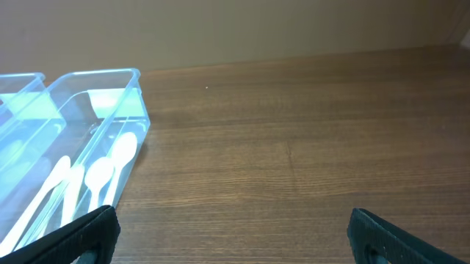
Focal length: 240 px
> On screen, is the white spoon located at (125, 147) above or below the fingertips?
Above.
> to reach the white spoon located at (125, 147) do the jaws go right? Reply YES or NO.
NO
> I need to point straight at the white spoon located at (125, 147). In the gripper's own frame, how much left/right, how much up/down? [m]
Left: 0.164 m / down: 0.100 m.
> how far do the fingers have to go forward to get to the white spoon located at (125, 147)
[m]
Roughly 0.242 m.
